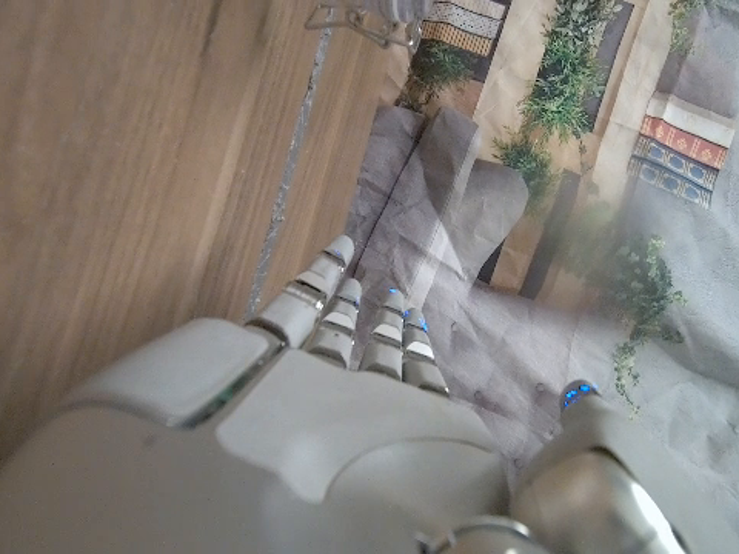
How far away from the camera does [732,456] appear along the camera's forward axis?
460 millimetres

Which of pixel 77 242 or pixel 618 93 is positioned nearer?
pixel 77 242

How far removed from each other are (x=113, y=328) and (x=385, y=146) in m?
0.468

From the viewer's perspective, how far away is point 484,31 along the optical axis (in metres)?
0.532

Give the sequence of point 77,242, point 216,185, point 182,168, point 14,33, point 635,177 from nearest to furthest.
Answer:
1. point 14,33
2. point 77,242
3. point 182,168
4. point 216,185
5. point 635,177

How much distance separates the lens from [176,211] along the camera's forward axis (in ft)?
0.564

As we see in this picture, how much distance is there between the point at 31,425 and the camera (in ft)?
0.425

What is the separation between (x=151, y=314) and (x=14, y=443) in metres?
0.060

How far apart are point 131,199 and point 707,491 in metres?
0.751

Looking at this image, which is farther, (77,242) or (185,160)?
(185,160)

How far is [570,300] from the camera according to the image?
50.5 centimetres

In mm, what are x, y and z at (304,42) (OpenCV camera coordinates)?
(-44, -152, 254)

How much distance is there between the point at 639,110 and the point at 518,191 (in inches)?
9.16

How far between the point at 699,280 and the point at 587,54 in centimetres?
37.2

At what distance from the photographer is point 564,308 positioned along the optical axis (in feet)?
1.675

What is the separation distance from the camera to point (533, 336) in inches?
20.22

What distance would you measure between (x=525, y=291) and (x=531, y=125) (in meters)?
0.236

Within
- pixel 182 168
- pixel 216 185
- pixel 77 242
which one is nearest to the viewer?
pixel 77 242

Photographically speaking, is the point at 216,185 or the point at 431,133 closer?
the point at 216,185

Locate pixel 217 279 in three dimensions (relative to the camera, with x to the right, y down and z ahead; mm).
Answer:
(-89, 2, 221)

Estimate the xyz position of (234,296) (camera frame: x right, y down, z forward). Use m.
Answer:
(-0.089, 0.013, 0.246)

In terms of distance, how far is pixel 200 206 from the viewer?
0.615ft

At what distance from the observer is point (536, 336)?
1.685 ft
